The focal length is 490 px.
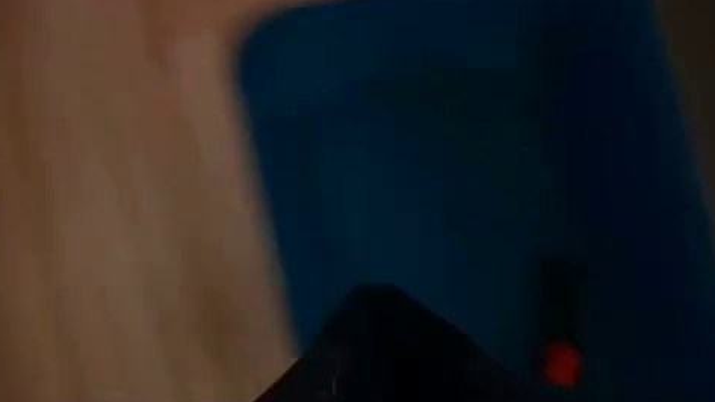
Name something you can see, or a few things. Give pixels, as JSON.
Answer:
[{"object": "red band", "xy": [563, 366]}]

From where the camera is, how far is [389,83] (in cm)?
20.6

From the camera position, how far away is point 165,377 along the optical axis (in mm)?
187

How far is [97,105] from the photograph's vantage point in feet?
0.638

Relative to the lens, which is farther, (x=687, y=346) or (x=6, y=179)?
(x=6, y=179)

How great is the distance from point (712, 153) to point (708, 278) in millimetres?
90

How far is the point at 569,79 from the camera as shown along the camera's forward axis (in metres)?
0.196

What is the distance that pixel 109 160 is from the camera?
193 millimetres

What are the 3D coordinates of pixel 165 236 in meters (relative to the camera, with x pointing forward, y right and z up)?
(0.192, -0.077, -0.014)

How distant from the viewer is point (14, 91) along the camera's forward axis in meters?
0.192

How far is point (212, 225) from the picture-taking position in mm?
194

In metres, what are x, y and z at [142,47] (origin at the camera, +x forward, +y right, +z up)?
(0.199, -0.089, 0.063)

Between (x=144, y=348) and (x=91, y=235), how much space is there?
5.0cm

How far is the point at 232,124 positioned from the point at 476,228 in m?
0.109

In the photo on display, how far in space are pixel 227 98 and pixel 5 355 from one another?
13.5cm

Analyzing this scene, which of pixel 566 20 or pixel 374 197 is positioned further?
pixel 374 197

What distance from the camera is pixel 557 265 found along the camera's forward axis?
20.6 cm
